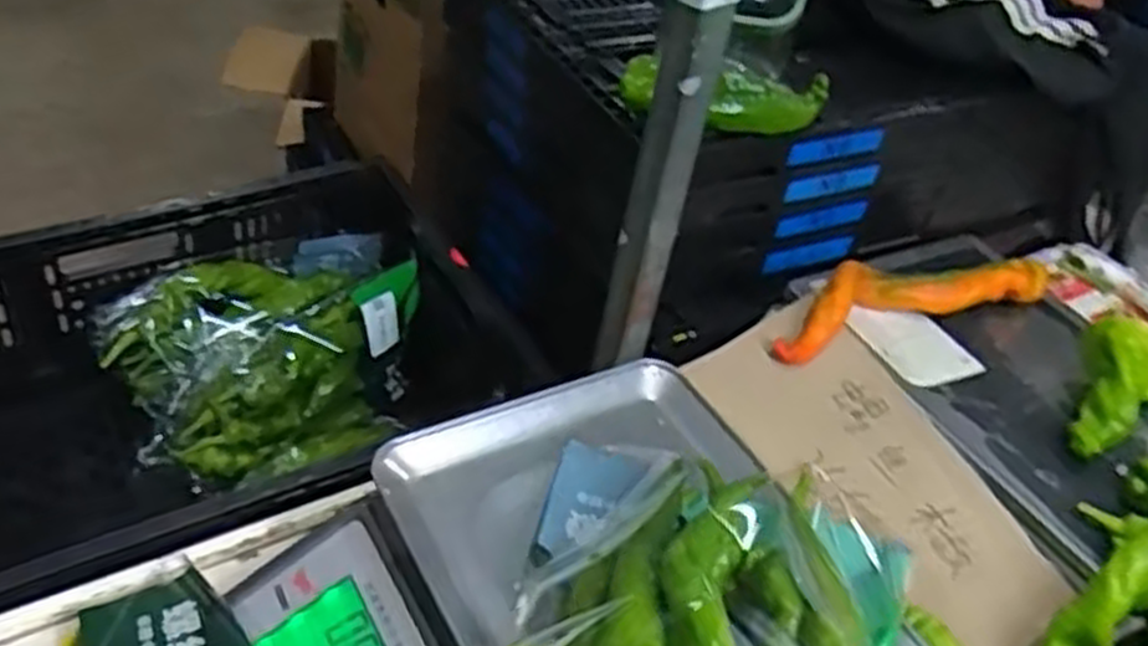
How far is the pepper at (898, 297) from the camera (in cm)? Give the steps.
Opposite edges: (769, 352), (1050, 274)
Real size ≈ 24.1 cm
Apparent size = sqrt((1050 - 769)^2 + (352 - 274)^2) = 292 px
Focal length ≈ 980 px
Depth = focal length * real size / apparent size = 980 * 24.1 / 292 = 80.9 cm
